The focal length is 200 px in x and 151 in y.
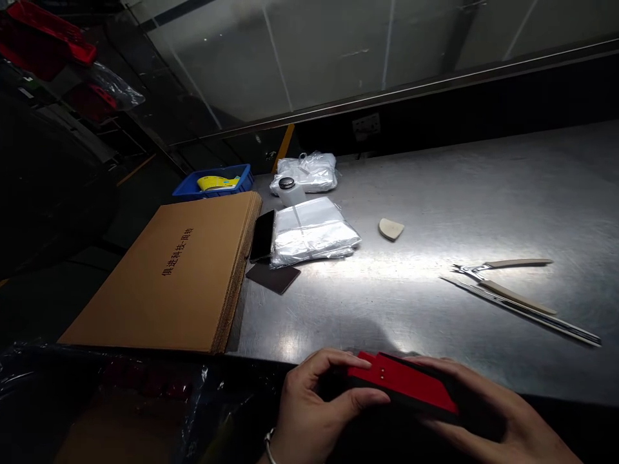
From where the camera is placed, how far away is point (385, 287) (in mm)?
375

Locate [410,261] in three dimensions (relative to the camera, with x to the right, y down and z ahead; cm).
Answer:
(18.3, 7.2, 40.7)

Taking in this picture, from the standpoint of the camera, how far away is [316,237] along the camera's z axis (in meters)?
0.436

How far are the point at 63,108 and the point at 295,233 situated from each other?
3.522 metres

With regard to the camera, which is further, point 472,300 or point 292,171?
point 292,171

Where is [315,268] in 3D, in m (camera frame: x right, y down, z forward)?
(0.010, 0.099, 0.418)

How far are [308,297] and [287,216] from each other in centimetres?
25.0

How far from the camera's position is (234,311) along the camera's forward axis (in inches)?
14.73

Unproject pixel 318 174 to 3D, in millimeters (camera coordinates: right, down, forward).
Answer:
(21, -210, 572)

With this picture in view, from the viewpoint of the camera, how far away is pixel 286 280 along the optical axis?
1.333ft

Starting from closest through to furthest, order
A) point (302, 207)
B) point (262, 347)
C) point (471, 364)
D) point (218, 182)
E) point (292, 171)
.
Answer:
point (471, 364), point (262, 347), point (302, 207), point (292, 171), point (218, 182)

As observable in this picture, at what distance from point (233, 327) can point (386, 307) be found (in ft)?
0.903

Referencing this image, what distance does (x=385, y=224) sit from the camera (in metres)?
0.460

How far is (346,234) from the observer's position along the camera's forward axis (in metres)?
0.436

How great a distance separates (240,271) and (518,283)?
0.468 m

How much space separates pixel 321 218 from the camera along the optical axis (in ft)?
1.554

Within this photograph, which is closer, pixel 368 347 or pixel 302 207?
pixel 368 347

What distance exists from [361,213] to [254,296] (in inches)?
13.64

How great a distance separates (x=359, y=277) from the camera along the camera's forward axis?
394 mm

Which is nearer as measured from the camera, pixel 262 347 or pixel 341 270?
pixel 262 347

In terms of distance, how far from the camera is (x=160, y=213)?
0.568 metres

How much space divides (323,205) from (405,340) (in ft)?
1.203

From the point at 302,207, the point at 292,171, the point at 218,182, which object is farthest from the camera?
the point at 218,182
